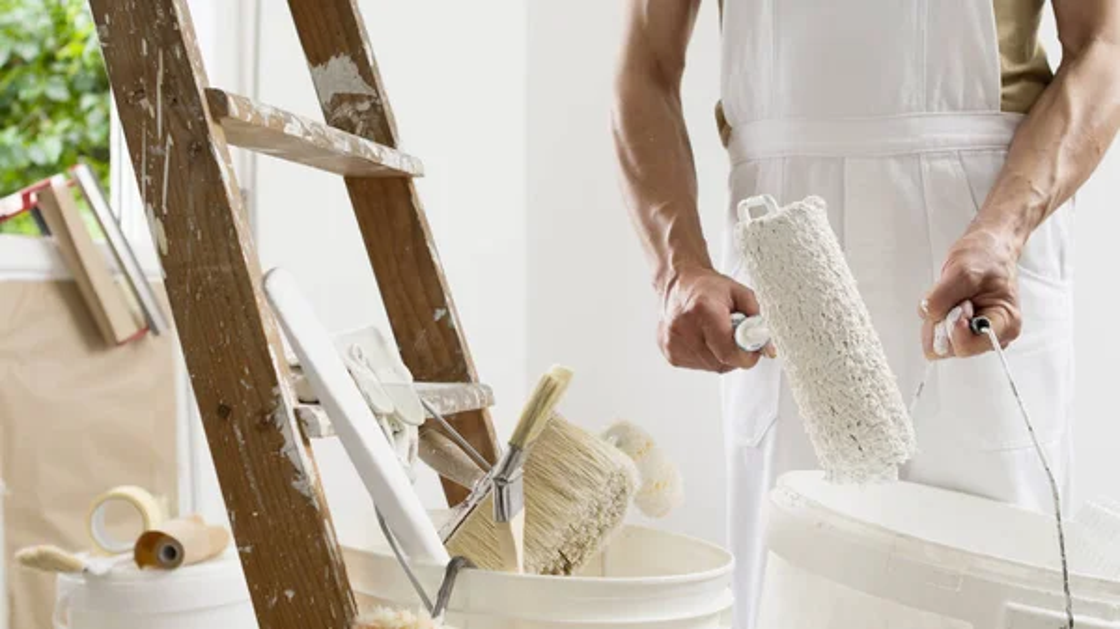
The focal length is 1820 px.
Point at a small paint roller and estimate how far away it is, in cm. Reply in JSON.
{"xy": [826, 338], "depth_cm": 152.3}
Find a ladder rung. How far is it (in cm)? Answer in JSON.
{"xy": [305, 140], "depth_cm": 154.7}
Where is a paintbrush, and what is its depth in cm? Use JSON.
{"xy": [516, 463], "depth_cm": 156.5}
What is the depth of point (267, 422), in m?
1.403
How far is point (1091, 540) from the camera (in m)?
1.802
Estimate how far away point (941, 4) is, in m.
1.998
